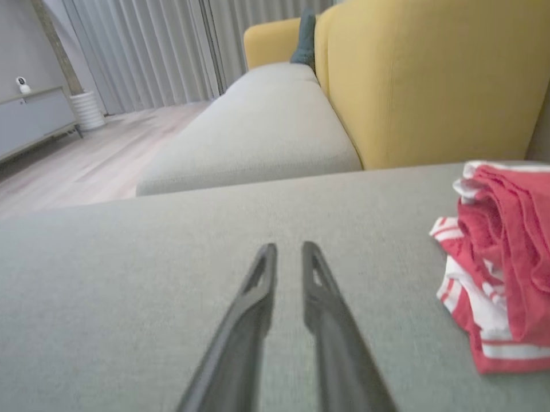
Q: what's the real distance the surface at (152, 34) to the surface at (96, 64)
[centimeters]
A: approx. 84 cm
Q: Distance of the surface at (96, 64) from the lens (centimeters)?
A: approx. 365 cm
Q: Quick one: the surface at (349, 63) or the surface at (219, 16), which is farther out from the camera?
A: the surface at (219, 16)
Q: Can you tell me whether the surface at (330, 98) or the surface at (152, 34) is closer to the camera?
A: the surface at (330, 98)
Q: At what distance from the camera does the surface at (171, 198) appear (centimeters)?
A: approx. 48 cm
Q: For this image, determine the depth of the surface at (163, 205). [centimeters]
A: approx. 46 cm
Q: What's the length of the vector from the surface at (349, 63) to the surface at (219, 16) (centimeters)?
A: approx. 320 cm
